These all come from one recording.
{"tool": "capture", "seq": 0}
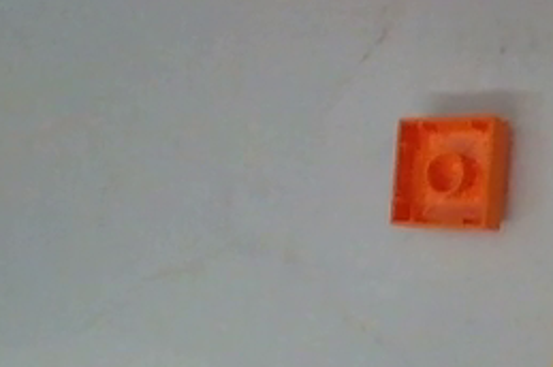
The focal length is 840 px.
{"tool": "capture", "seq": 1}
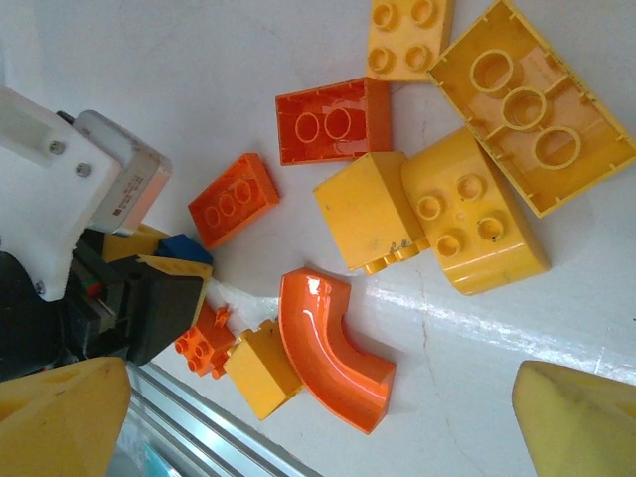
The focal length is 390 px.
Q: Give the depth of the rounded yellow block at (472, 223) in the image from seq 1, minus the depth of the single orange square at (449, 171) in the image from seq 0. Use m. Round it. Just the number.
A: -0.10
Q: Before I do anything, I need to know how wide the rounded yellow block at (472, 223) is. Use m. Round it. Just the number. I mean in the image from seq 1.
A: 0.03
